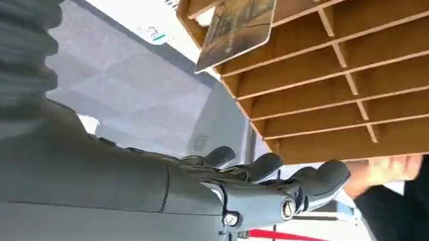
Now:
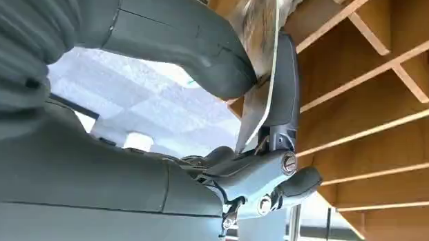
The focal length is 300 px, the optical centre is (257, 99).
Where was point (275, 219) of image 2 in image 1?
hidden
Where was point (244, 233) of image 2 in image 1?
hidden
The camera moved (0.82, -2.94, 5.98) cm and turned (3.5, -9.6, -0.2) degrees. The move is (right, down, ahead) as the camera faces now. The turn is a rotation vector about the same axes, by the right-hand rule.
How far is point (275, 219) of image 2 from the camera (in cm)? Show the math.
In image 1: hidden, so can't triangulate
Depth ~ 129.8 cm
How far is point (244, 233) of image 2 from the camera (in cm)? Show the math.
In image 1: hidden, so can't triangulate
Depth ~ 126.1 cm
